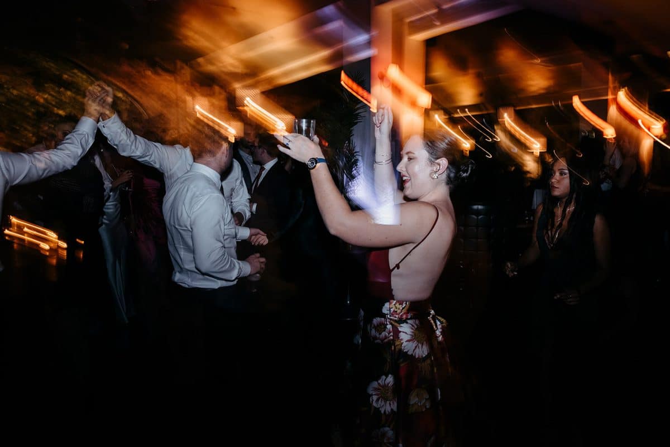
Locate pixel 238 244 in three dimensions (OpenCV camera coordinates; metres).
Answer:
(-0.58, 0.13, 2.59)

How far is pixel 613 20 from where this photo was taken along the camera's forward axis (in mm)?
3531

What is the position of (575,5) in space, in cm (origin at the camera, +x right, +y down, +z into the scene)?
(192, -174, 345)

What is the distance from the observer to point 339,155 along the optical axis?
10.2ft

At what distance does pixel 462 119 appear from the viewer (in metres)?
5.65

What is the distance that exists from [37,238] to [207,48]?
1.35m

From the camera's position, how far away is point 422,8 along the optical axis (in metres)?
3.67

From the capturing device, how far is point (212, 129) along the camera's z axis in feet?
7.40

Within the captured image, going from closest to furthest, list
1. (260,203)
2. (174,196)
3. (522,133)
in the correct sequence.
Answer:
(174,196)
(260,203)
(522,133)

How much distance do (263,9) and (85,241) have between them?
6.80 ft

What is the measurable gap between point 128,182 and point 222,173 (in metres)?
0.52

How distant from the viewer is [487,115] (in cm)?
631

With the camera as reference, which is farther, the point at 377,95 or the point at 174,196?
the point at 377,95

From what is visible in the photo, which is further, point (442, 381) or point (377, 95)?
point (377, 95)

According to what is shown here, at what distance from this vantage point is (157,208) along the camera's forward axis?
243cm

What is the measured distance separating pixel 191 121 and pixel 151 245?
31.4 inches

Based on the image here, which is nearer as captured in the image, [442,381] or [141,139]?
[442,381]

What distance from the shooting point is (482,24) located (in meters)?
4.01

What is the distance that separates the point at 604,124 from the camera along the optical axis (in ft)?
16.6

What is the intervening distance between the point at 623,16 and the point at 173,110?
348cm

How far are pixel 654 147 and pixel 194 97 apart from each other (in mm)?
3367

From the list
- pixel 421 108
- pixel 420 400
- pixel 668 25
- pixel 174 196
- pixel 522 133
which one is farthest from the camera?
pixel 522 133

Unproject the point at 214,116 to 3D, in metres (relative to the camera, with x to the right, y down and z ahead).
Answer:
(-0.66, -0.59, 2.38)
